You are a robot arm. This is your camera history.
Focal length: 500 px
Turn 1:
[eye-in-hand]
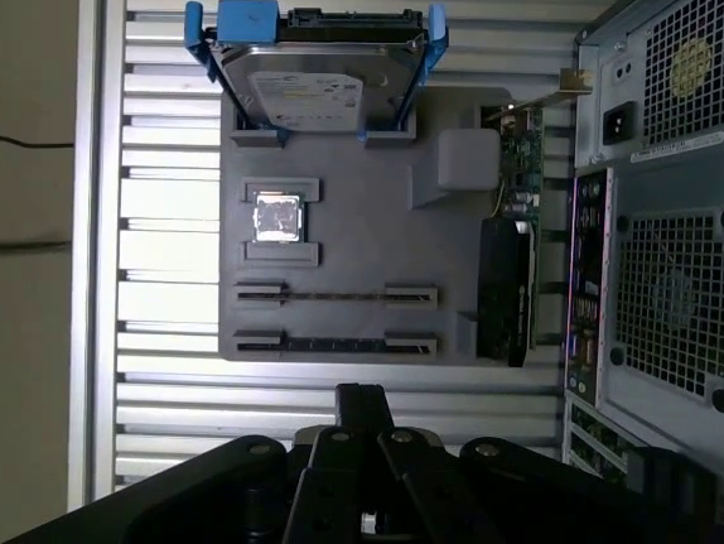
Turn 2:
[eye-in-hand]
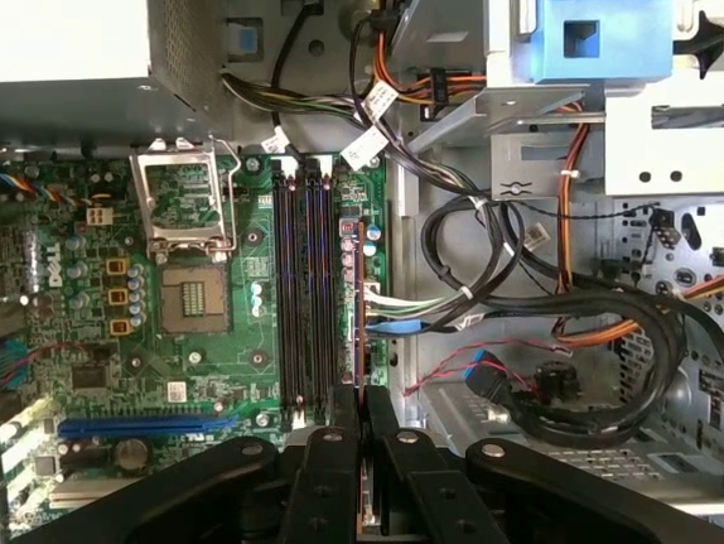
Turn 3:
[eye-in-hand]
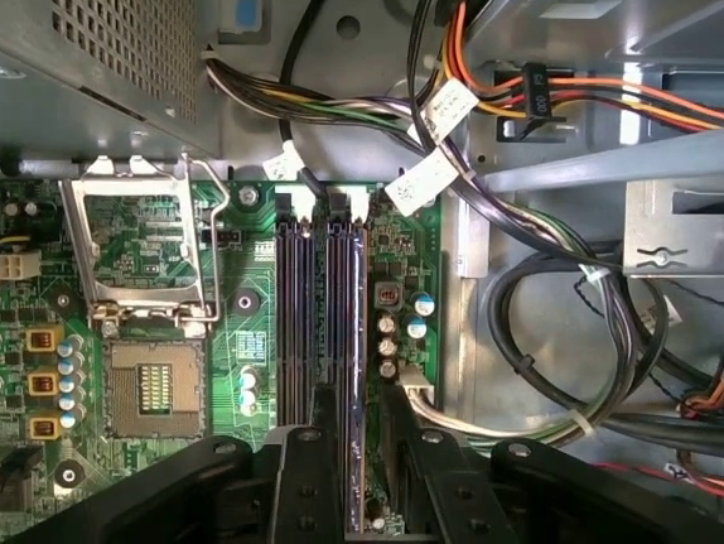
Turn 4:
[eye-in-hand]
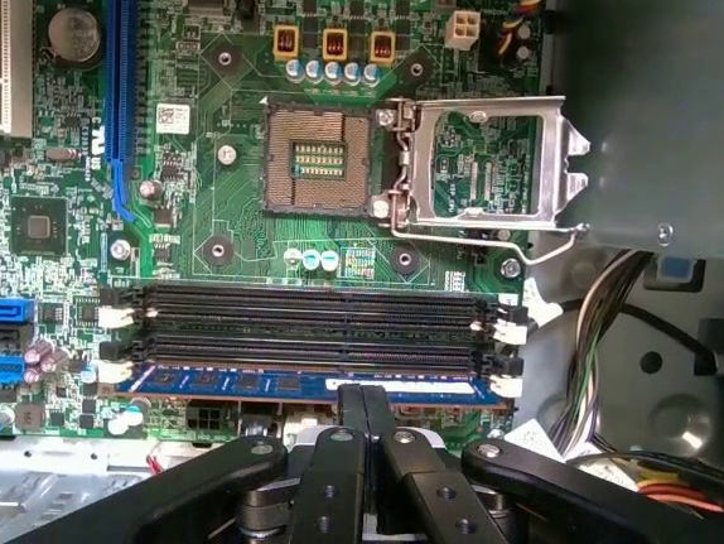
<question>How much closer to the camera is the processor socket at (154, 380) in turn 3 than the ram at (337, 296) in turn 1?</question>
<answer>16.3 cm</answer>
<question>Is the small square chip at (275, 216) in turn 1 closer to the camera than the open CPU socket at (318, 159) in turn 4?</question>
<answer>No</answer>
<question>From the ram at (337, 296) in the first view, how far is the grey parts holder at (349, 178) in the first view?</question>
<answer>Approx. 8.7 cm</answer>
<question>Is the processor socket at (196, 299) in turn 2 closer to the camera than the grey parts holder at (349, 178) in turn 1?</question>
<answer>Yes</answer>
